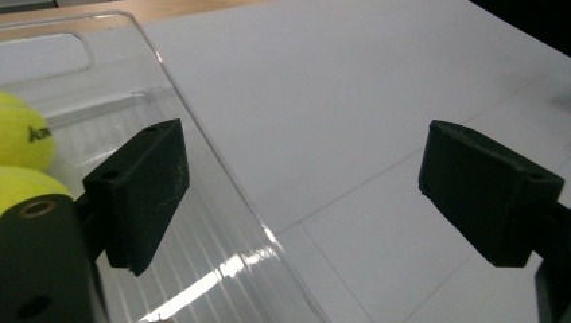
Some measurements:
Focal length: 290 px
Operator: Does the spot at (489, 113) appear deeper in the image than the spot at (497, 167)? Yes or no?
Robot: Yes
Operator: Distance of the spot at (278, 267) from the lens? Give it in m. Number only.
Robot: 0.194
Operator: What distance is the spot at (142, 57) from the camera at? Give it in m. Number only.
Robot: 0.304
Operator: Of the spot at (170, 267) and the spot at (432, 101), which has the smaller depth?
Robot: spot at (170, 267)
